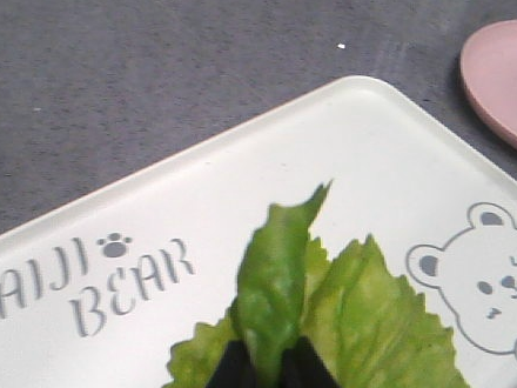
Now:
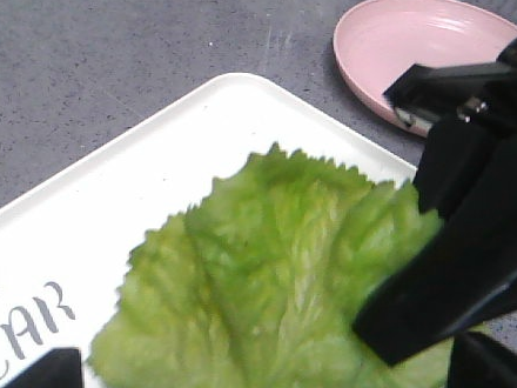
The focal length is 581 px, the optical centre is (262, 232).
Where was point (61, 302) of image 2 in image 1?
[183, 258]
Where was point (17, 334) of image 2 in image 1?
[143, 278]
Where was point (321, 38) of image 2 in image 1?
[446, 52]
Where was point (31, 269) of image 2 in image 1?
[161, 225]
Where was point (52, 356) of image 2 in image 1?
on the gripper
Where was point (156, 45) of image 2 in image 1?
[291, 42]
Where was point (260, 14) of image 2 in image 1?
[391, 24]
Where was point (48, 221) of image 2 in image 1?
[180, 186]
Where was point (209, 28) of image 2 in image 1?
[342, 32]
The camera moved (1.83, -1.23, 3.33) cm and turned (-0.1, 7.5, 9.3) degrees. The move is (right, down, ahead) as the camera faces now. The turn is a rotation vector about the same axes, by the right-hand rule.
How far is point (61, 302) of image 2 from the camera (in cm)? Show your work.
Match in image 1: (183, 258)
Lens distortion: small
Corrected for the turn = (183, 258) rotated by (0.1, -7.5, -9.3) degrees = (109, 277)
Parallax in x = 109 - 61 = 48 px
Pixels from centre = 109 - 262 = -153 px
Depth = (focal length * move right - pixels from centre * move ahead) / parallax = (581 * 1.83 - (-153) * 3.33) / 48 = (1063.23 - (-509.49)) / 48 = 1572.72 / 48 = 32.8 cm
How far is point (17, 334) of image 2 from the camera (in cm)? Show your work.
Match in image 1: (143, 278)
Lens distortion: small
Corrected for the turn = (143, 278) rotated by (0.1, -7.5, -9.3) degrees = (71, 304)
Parallax in x = 71 - 17 = 54 px
Pixels from centre = 71 - 262 = -191 px
Depth = (focal length * move right - pixels from centre * move ahead) / parallax = (581 * 1.83 - (-191) * 3.33) / 54 = (1063.23 - (-636.03)) / 54 = 1699.26 / 54 = 31.5 cm
